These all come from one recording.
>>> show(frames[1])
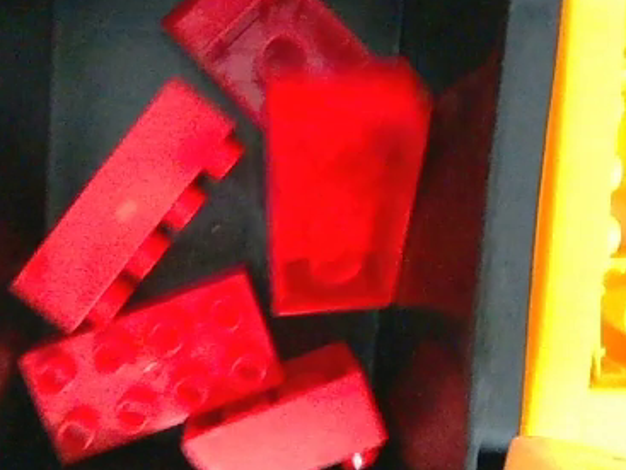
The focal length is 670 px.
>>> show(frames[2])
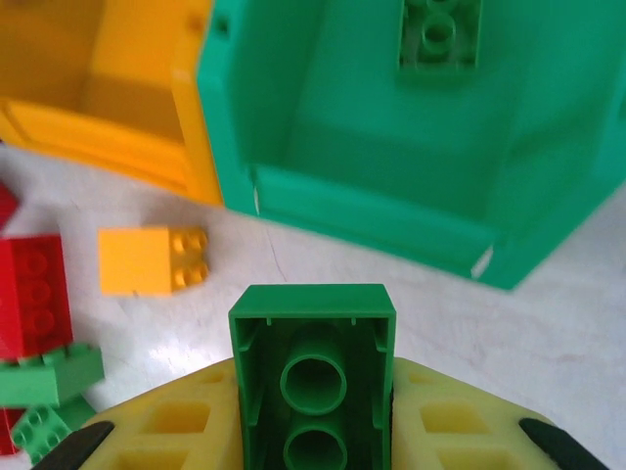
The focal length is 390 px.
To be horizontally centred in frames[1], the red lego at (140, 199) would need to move right.
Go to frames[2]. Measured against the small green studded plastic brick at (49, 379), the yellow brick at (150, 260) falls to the right in the image.
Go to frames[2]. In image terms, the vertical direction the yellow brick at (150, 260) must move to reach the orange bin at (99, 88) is up.
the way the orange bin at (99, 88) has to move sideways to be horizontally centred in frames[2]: right.
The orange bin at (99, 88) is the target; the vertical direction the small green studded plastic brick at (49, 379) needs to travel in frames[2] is up.
